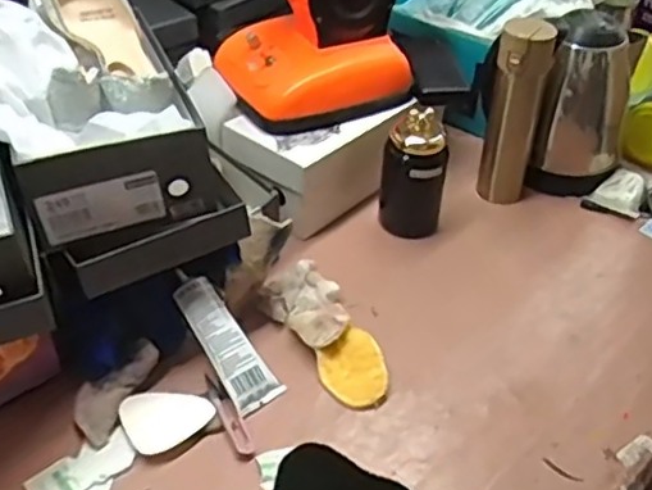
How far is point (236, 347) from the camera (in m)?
0.75
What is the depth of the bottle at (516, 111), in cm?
96.9
